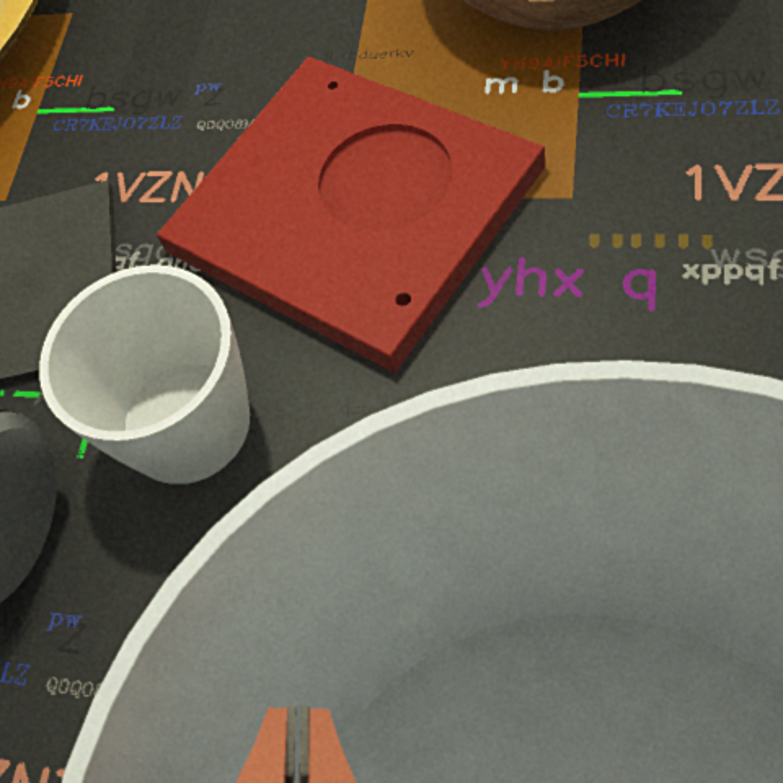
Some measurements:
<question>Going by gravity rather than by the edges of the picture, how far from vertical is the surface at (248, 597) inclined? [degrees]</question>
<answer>1</answer>
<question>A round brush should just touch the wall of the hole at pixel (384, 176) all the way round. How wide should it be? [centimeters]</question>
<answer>4.9</answer>
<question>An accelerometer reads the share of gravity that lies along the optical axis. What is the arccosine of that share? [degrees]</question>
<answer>29</answer>
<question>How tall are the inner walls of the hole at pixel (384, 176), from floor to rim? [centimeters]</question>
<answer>0.4</answer>
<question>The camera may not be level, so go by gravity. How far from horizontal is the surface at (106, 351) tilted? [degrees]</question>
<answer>81</answer>
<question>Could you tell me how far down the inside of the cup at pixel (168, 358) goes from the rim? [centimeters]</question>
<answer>4.7</answer>
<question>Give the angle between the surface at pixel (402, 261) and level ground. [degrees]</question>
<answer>0</answer>
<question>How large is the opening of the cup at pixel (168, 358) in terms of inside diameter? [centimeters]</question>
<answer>5.6</answer>
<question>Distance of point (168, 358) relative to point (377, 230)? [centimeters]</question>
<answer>8.7</answer>
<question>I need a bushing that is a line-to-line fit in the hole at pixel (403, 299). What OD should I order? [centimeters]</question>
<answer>0.6</answer>
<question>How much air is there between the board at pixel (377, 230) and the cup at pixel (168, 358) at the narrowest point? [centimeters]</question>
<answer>2.7</answer>
